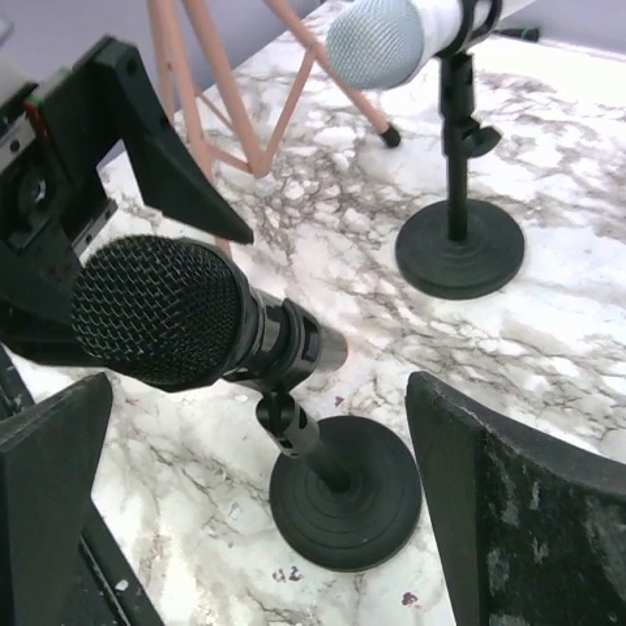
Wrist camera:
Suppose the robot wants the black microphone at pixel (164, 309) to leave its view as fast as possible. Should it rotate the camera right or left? right
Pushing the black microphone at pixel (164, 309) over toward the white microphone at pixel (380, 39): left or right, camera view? right
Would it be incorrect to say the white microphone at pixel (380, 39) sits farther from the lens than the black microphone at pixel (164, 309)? no
